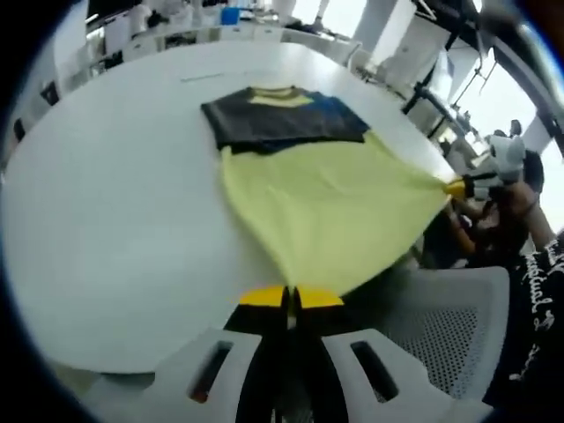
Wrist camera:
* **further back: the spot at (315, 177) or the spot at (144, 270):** The spot at (315, 177)
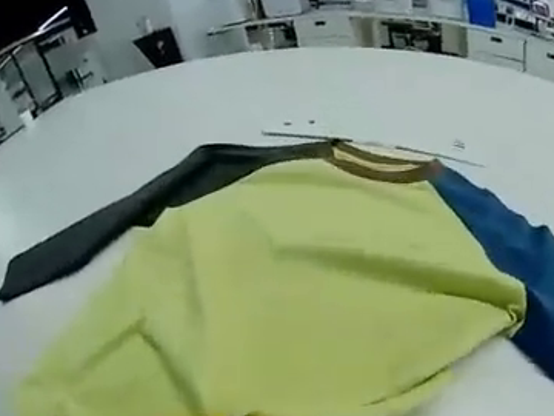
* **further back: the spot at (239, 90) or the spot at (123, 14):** The spot at (123, 14)
